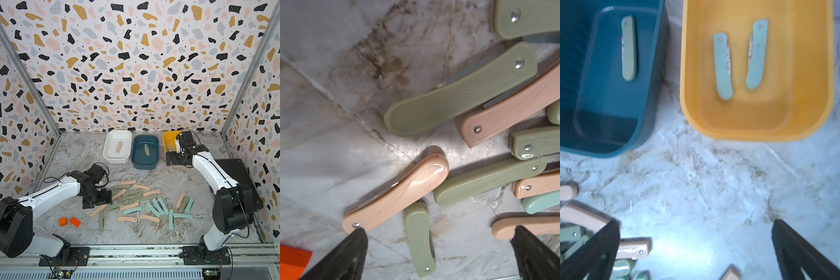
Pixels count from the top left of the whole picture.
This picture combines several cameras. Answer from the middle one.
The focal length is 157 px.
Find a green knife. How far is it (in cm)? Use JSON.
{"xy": [419, 240], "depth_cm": 14.6}
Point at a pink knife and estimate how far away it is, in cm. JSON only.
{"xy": [395, 191], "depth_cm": 11.8}
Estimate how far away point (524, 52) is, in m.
0.092
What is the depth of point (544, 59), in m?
0.104
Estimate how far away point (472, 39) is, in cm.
9.2
